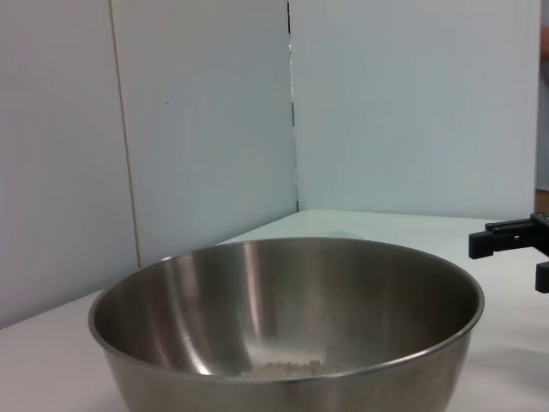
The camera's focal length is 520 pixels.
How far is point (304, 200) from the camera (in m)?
1.012
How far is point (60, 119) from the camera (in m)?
0.568
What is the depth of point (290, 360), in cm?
39.3
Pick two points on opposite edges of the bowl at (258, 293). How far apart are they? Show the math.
Real size ~ 18.8 cm
Edges: (88, 324), (475, 324)
Apparent size = 475 - 88 = 387 px
